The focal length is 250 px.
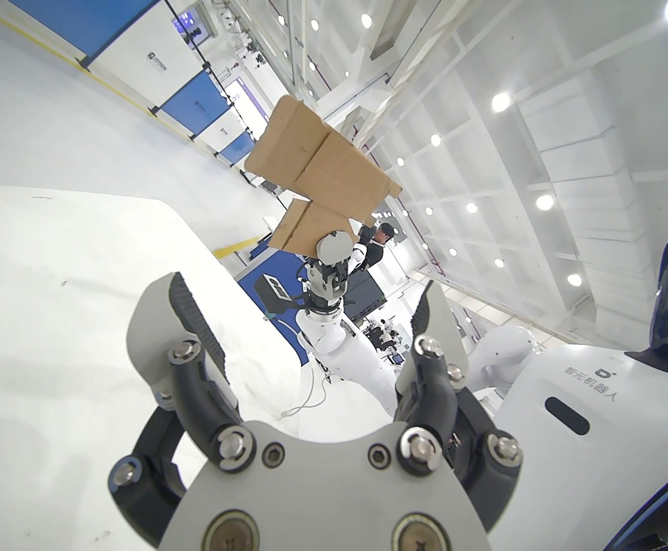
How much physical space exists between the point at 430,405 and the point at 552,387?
0.46m

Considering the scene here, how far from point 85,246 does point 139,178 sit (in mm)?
2426

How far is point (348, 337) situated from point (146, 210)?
51.8 centimetres

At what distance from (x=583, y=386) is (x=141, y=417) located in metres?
0.58

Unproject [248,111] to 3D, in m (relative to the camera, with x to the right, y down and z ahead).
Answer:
(-1.725, -3.821, 5.439)

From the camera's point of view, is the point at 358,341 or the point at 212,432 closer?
the point at 212,432

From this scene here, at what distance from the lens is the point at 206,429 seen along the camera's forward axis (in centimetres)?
6.5

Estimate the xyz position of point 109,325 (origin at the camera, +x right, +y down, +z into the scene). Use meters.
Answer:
(-0.271, 0.054, 0.301)

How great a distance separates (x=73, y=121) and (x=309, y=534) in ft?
9.45

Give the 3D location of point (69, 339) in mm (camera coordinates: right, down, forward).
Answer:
(-271, 60, 248)

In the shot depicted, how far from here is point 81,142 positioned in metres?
1.69

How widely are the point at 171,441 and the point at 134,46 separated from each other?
412.2cm

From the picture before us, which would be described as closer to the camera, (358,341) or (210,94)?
(358,341)

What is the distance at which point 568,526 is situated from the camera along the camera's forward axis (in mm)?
258

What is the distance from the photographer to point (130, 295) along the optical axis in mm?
359

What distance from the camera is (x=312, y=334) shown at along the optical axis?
1.644 feet

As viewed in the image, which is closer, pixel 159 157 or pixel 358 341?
pixel 358 341

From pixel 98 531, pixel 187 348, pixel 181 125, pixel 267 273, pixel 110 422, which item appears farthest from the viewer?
pixel 181 125

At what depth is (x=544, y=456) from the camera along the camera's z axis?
12.69 inches

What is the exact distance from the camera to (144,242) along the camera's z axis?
0.46 metres

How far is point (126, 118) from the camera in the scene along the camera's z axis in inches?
104.02

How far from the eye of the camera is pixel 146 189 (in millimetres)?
2163

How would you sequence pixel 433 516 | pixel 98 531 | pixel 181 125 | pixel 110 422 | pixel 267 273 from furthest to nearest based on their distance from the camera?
pixel 181 125, pixel 267 273, pixel 110 422, pixel 98 531, pixel 433 516
